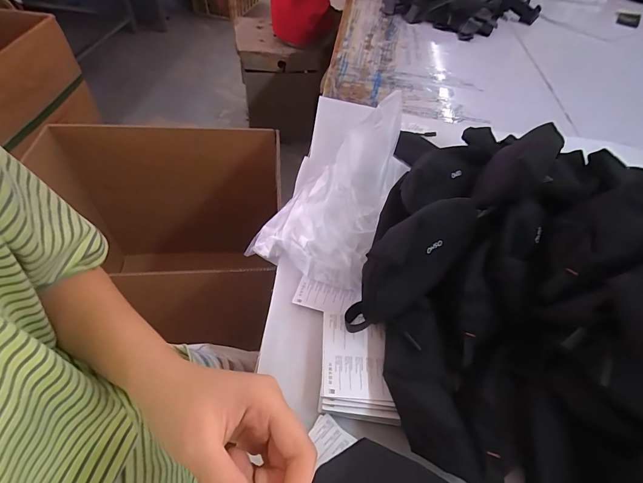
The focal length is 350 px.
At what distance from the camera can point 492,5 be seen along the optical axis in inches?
50.02

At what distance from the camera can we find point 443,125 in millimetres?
757

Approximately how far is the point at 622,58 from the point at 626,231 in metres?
1.064

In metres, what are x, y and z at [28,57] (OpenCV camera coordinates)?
(-1.133, -0.711, 1.344)

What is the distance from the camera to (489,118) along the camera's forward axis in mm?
838

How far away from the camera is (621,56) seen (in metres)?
1.050

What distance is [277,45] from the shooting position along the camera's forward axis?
1.653 m

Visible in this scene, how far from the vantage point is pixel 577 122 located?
1.224 m

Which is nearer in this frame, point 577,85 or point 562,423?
point 562,423

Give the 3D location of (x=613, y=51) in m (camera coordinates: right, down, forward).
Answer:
(0.894, -0.582, 1.065)

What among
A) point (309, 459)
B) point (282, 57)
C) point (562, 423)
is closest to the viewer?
point (309, 459)

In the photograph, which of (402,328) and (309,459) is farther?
(402,328)

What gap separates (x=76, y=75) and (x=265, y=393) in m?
1.745

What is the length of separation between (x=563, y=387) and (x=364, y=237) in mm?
263

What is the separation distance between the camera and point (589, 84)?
3.683 ft

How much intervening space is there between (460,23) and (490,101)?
0.433 meters

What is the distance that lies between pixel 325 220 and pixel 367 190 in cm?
14.6

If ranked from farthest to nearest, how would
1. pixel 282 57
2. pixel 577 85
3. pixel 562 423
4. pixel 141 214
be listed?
pixel 282 57
pixel 141 214
pixel 577 85
pixel 562 423

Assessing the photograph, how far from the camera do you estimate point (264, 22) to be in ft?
5.598

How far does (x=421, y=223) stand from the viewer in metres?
0.387

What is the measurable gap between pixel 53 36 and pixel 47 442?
1679 mm

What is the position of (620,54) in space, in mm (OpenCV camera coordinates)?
(906, -566, 1053)

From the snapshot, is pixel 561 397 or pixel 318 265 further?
pixel 318 265
